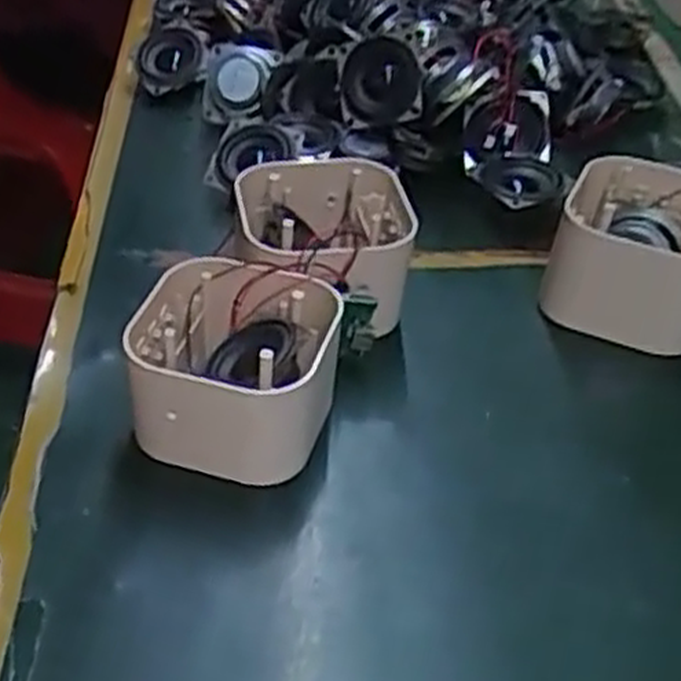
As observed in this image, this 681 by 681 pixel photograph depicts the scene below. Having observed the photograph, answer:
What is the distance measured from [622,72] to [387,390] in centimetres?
34.2

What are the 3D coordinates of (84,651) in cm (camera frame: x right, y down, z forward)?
(-10.2, 12.4, 36.2)

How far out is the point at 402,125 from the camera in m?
0.637

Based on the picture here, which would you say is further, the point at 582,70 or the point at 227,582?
the point at 582,70

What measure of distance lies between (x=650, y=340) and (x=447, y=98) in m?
0.197

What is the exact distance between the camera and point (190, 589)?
1.283 ft

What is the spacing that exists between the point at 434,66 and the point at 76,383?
320 mm

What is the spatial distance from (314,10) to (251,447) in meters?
0.419

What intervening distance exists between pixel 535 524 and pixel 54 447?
0.226 m

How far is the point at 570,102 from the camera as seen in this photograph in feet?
2.277

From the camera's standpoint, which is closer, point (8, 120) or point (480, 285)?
point (480, 285)

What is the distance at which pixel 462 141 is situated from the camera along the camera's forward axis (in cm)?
63.5

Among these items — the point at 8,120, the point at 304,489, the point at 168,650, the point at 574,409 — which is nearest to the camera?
the point at 168,650

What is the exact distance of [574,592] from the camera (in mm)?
410

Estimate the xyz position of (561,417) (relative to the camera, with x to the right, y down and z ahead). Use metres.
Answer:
(0.110, 0.041, 0.501)

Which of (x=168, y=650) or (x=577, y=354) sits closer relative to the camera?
(x=168, y=650)

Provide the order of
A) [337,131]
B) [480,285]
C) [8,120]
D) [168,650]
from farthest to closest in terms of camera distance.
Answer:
[8,120] > [337,131] > [480,285] > [168,650]

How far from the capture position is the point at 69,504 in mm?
419

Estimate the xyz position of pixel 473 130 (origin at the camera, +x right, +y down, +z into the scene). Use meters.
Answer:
(0.082, -0.131, 0.654)

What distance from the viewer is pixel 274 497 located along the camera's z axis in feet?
1.429

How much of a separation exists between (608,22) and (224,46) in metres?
0.338

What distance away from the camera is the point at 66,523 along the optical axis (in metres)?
0.411

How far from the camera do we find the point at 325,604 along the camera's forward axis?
1.271 ft
